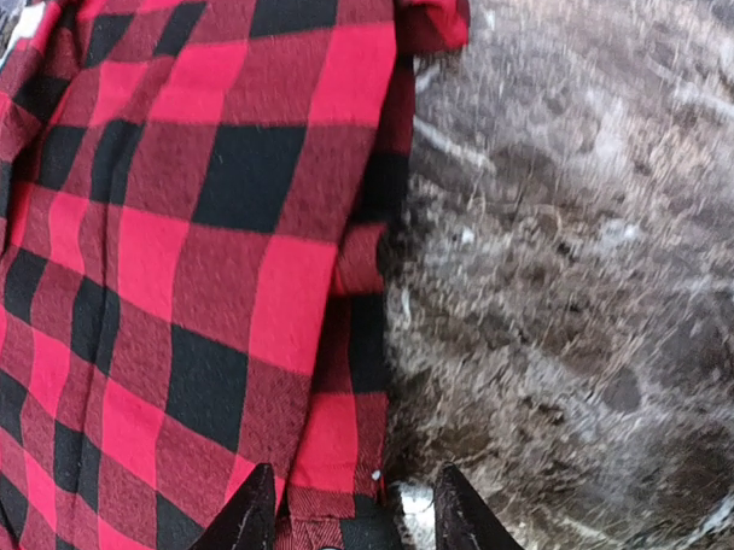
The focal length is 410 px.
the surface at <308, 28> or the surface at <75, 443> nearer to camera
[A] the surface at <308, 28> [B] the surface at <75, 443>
[A] the surface at <308, 28>
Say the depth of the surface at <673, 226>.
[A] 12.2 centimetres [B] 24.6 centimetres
[A] 12.2 centimetres
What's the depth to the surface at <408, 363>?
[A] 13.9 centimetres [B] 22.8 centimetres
[A] 13.9 centimetres
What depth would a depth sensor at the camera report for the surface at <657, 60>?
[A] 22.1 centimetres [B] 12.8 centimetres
[B] 12.8 centimetres
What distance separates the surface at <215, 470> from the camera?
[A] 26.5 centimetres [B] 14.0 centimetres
[B] 14.0 centimetres
